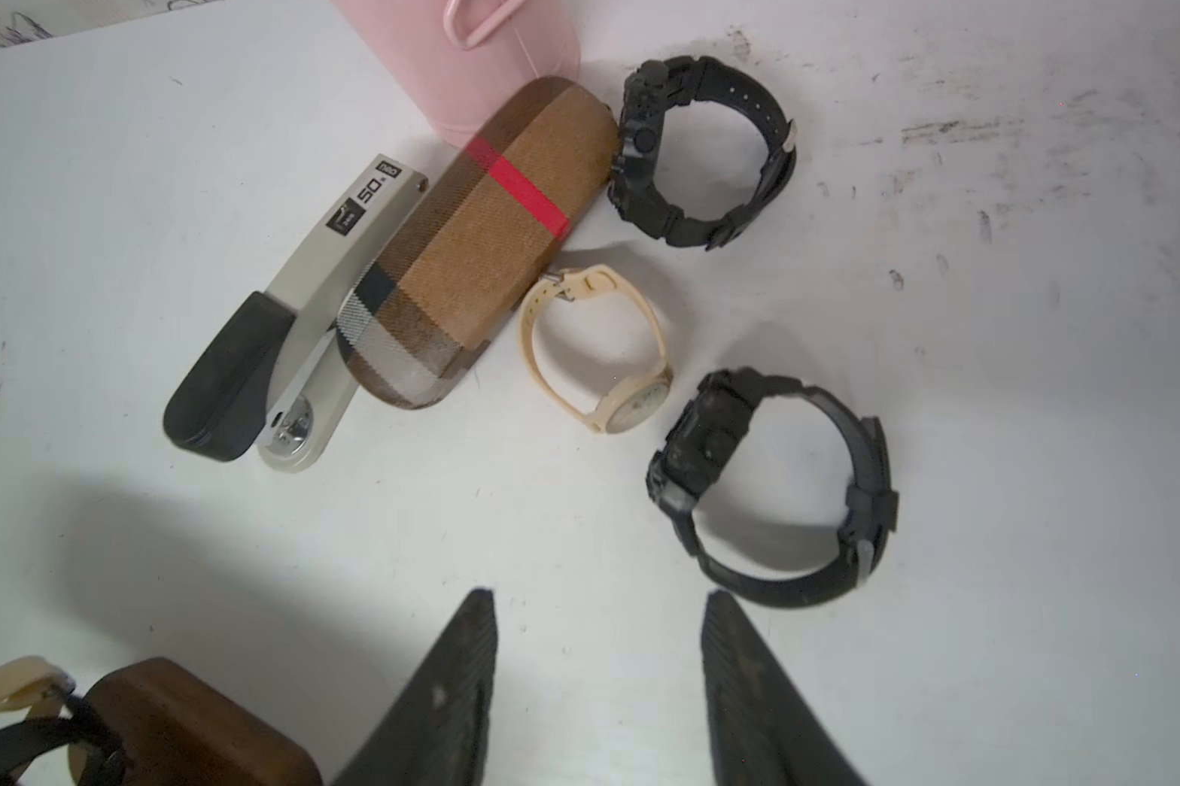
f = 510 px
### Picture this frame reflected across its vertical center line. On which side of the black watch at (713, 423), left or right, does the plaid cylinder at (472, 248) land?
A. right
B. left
A.

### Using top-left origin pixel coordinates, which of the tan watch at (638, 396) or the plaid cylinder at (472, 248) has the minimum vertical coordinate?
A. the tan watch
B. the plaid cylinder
B.

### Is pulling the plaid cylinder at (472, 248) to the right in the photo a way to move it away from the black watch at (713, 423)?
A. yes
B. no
B.

